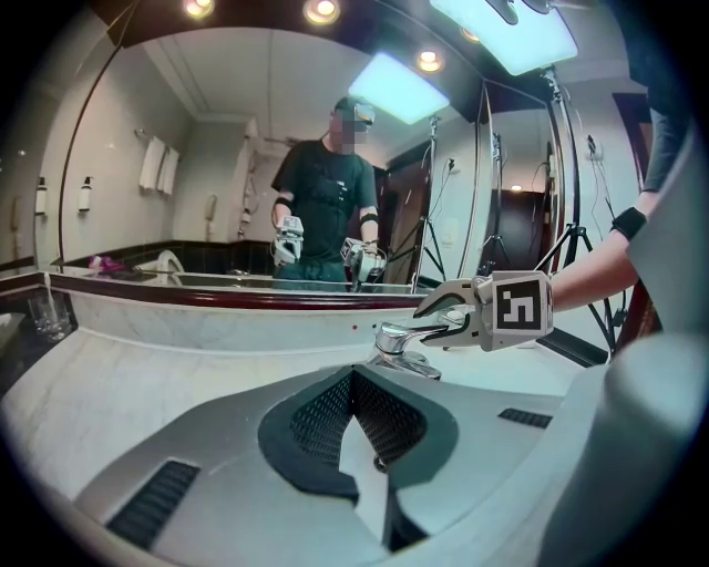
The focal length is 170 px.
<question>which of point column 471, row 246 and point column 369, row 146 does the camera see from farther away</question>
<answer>point column 369, row 146</answer>
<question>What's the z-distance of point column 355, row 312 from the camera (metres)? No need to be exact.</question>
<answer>approximately 0.36 m</answer>
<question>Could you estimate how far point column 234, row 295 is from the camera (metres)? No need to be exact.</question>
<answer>approximately 0.26 m</answer>
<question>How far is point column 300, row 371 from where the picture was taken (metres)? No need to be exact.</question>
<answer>approximately 0.28 m</answer>
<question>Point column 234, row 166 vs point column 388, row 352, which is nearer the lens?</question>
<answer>point column 388, row 352</answer>
